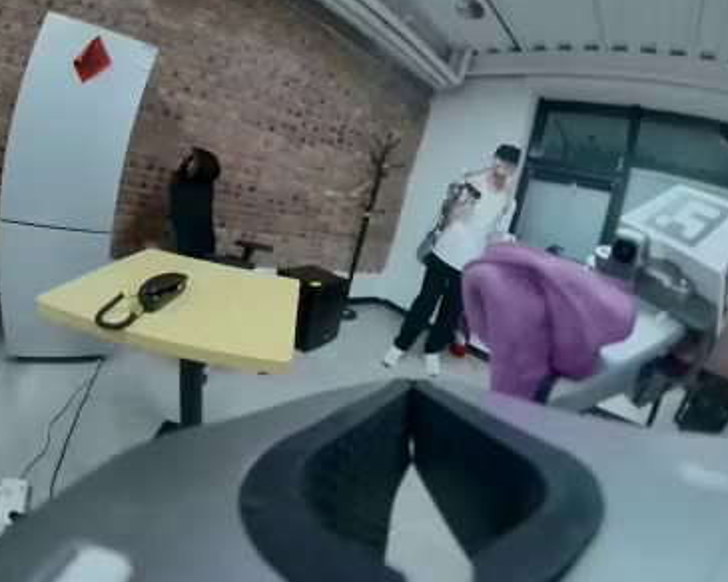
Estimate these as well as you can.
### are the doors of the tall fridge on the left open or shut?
shut

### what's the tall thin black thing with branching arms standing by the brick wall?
a coat rack

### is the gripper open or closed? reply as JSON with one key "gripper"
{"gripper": "closed"}

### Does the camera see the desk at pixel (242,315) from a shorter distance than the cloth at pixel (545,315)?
no

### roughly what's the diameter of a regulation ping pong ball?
40 mm

